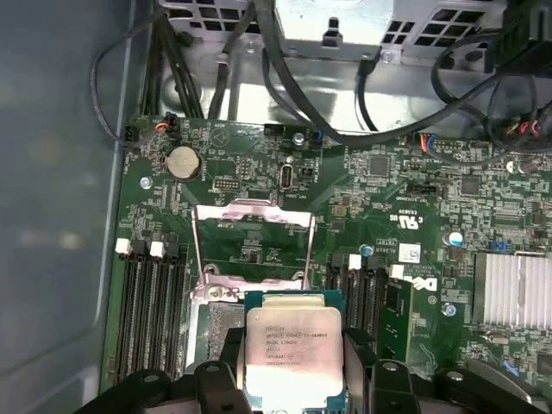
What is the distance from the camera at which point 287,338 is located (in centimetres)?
15.4

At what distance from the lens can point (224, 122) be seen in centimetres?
22.0

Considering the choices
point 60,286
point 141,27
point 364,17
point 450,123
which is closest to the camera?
point 364,17

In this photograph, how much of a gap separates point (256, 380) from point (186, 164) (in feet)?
0.424

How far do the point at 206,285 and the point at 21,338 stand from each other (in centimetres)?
9.3

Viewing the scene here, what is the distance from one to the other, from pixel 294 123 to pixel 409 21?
9.1cm

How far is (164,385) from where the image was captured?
0.102 m

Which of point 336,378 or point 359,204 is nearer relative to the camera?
point 336,378

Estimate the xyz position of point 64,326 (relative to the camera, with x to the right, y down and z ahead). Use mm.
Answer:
(-108, 60, 175)

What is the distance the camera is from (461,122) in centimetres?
22.9

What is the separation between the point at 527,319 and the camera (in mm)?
200

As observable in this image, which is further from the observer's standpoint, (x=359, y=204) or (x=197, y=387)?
(x=359, y=204)

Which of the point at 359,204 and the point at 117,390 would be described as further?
the point at 359,204

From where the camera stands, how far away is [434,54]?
0.232 metres

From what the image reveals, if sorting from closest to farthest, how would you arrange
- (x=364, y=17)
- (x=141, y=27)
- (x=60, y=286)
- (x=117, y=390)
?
(x=117, y=390) → (x=364, y=17) → (x=60, y=286) → (x=141, y=27)

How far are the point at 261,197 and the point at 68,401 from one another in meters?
0.158

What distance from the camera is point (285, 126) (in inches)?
8.59

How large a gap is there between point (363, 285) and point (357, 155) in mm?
80

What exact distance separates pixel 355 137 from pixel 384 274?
0.274 ft

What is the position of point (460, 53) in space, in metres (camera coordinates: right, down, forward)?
(0.126, -0.106, 0.229)

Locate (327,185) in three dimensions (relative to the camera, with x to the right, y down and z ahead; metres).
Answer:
(0.034, -0.016, 0.216)

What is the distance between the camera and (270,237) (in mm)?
214

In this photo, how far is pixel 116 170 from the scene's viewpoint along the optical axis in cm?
21.4
